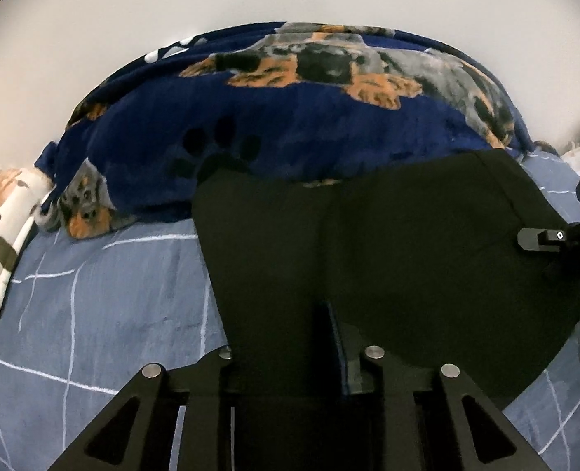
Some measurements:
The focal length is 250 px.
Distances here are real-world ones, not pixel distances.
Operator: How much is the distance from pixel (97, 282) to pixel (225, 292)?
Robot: 5.3 in
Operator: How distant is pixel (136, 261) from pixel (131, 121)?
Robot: 5.1 in
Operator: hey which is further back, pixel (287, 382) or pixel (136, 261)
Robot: pixel (136, 261)
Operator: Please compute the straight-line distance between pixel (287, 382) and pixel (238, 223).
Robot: 3.9 in
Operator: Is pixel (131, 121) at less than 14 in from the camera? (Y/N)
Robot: Y
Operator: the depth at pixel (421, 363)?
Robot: 4.0 in
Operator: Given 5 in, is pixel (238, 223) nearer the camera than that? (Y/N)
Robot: N
